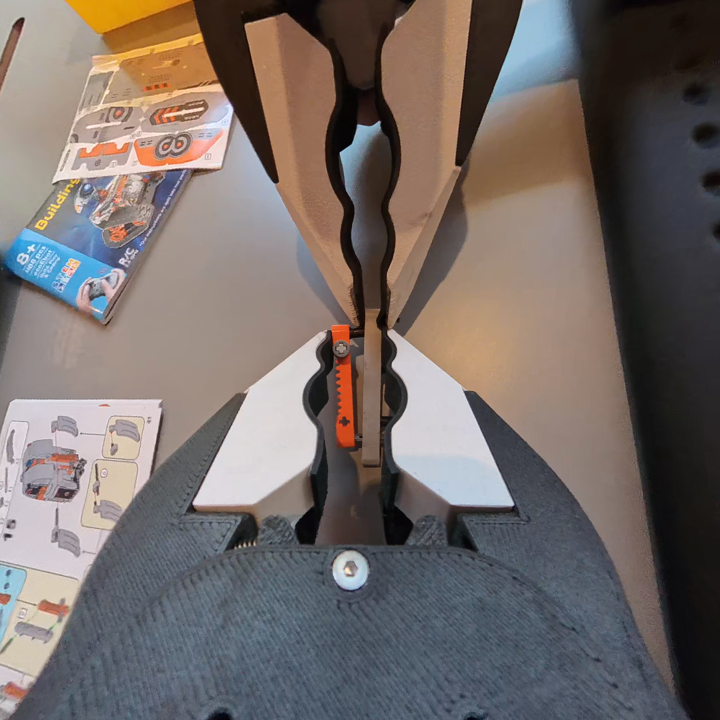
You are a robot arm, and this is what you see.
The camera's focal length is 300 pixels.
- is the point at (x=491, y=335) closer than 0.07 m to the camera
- no
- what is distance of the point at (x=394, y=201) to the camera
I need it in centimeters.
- 10.6 cm
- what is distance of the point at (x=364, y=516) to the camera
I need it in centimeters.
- 13.9 cm
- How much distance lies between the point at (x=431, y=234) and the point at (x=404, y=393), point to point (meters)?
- 0.062 m
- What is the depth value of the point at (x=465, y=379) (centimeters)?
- 14.2 cm
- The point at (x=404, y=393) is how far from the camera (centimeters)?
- 9.4 cm
